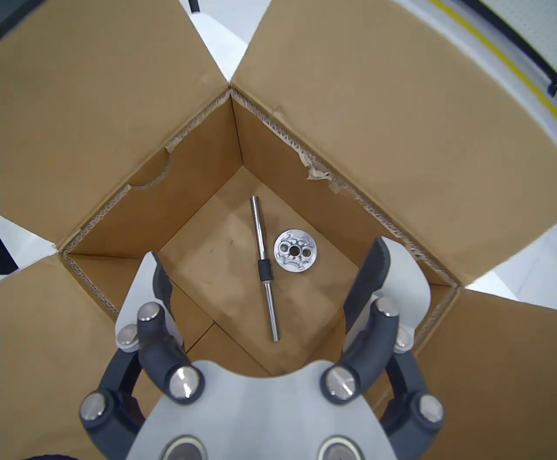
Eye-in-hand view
how far away is the spot at pixel [57, 220] from the camera in this shot
Tell me briefly. From the viewpoint of this photo, the spot at pixel [57, 220] is 17.8 cm away.
Relative to the camera, is the spot at pixel [287, 118] farther off than the spot at pixel [442, 377]? Yes
distance the spot at pixel [381, 133] and the spot at pixel [287, 118]
Tell me briefly. distance from the spot at pixel [381, 133] to the spot at pixel [287, 118] is roughly 8.7 cm
